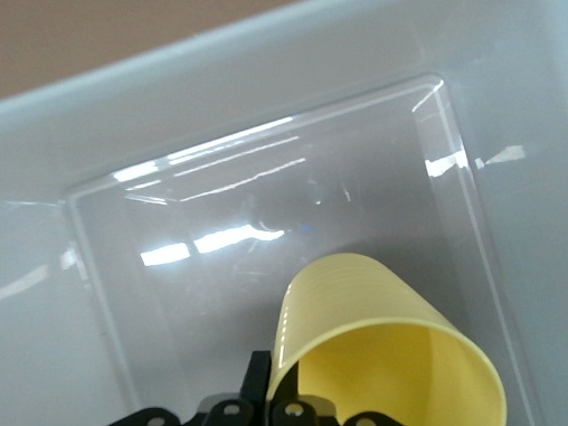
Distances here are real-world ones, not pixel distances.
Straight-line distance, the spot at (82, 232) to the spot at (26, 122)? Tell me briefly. About 10.8 centimeters, straight-line.
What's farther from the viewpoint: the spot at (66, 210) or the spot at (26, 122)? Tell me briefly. The more distant is the spot at (66, 210).
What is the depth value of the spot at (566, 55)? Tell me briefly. It's about 13.7 centimeters away.
